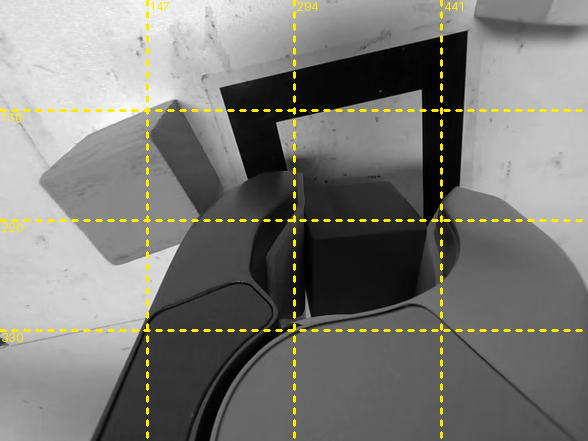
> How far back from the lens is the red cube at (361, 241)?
11.3 cm
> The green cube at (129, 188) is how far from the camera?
11.6 cm
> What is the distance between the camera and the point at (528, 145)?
16.3 cm
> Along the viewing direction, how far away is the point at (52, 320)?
19.7 cm
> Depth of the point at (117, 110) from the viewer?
14.0 cm
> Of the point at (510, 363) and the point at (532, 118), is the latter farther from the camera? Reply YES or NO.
YES
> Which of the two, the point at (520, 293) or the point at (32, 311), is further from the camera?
the point at (32, 311)
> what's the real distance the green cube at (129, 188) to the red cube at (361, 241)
7.7 cm
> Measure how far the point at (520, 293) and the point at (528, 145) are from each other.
12.7 cm
